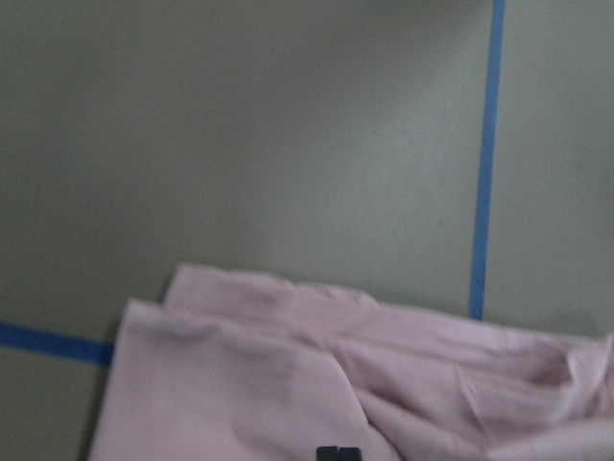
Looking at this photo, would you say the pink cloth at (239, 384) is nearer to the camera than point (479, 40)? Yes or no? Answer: Yes.
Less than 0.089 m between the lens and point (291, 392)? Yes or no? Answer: No.
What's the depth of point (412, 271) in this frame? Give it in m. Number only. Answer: 0.261
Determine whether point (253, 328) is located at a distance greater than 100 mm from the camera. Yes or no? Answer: Yes.
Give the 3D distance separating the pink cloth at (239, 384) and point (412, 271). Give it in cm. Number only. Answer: 11.6
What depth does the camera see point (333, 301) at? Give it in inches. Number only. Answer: 9.6
